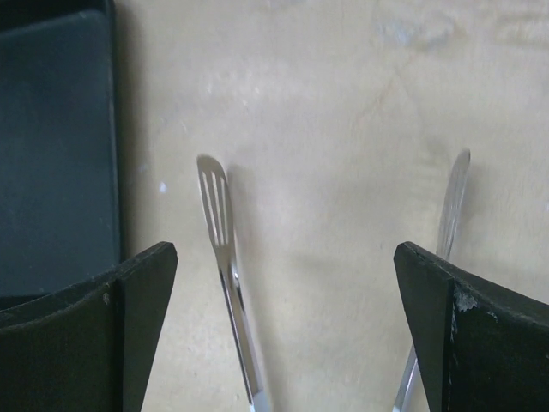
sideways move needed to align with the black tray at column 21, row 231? 20.5 centimetres to the left, more or less.
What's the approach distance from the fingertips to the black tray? 8.4 centimetres or so.
